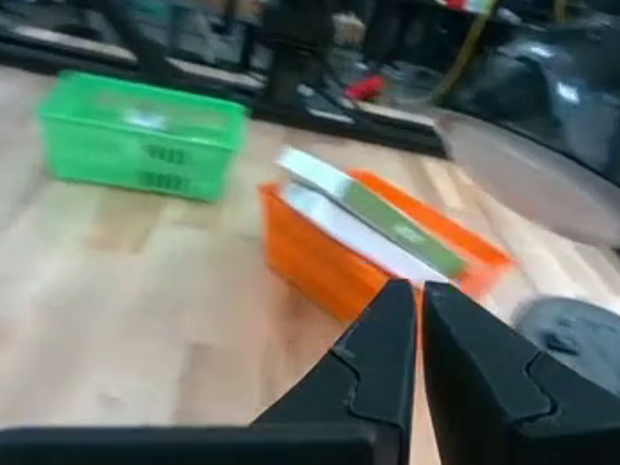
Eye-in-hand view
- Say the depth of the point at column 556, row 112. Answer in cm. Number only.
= 21.1
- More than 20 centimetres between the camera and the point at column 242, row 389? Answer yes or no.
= Yes.
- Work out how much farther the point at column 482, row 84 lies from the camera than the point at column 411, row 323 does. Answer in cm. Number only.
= 14.9
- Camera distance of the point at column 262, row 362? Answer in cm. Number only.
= 33.2
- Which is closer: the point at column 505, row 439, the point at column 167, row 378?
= point at column 505, row 439
